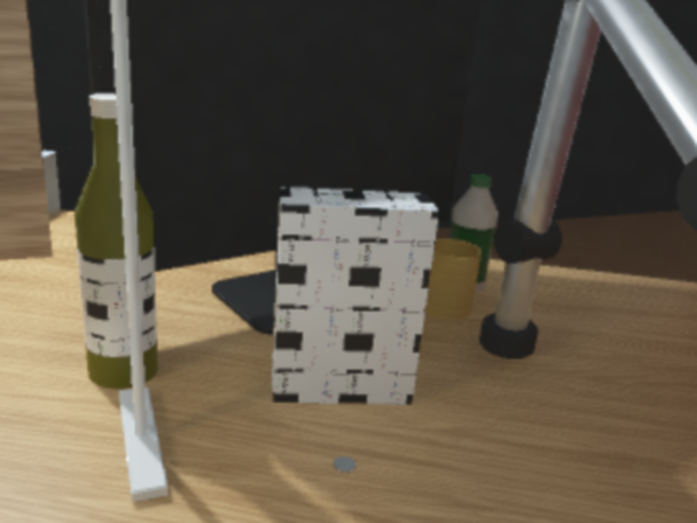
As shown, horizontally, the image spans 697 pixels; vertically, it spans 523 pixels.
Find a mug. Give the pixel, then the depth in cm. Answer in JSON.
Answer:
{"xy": [453, 279], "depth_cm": 91.3}

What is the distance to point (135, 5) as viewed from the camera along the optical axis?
2.268 ft

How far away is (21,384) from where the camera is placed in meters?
0.704

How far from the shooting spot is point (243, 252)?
875mm

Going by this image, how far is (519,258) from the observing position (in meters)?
0.792

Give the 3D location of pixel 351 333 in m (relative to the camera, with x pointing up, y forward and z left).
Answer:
(-0.075, 0.690, -0.003)

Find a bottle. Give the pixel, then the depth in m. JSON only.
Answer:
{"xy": [108, 260], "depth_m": 0.657}

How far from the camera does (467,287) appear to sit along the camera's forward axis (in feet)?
3.032

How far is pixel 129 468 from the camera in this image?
1.910 ft

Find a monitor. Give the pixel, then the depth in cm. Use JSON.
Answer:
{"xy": [279, 100], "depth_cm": 82.9}

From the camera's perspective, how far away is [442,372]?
801mm

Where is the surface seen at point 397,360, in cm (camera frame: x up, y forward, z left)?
(-10.5, 70.8, -5.1)

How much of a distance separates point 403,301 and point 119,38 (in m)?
0.358

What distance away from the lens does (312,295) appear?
2.195ft

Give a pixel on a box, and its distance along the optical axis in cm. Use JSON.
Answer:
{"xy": [351, 295], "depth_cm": 67.4}
